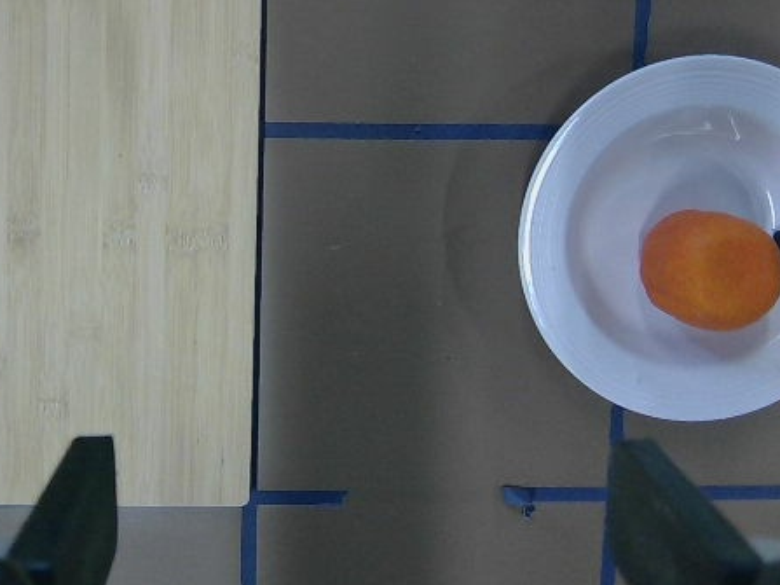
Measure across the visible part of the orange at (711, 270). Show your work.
Physical size ≈ 7.0 cm
Endpoints: (711, 212), (711, 329)
Size in the image = 329 - 212 = 117 px
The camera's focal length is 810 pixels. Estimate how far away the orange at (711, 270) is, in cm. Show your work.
Depth = focal length * physical size / size in the image = 810 * 7.0 / 117 = 48.5 cm
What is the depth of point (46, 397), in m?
0.506
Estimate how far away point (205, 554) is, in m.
0.530
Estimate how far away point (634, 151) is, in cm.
49.7
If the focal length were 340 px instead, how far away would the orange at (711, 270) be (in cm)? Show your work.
Depth = focal length * physical size / size in the image = 340 * 7.0 / 117 = 20.3 cm
